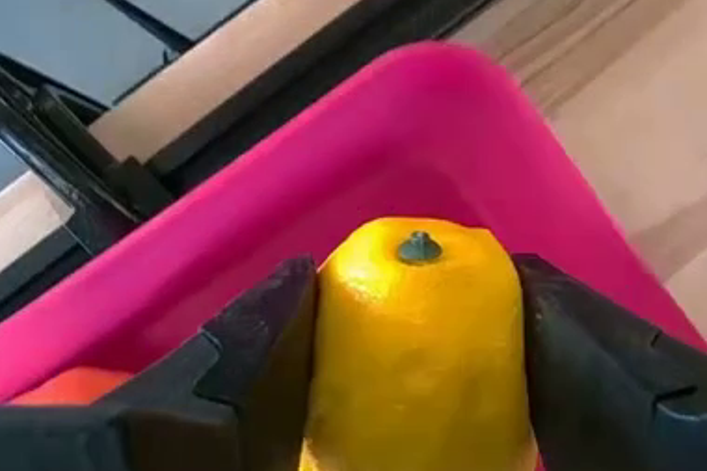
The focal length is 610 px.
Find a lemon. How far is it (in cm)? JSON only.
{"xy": [417, 438], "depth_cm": 8.2}
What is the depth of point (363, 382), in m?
0.085
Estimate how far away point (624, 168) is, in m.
0.175
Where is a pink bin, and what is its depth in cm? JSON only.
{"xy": [425, 142], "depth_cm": 12.4}
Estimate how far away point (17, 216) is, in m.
0.179
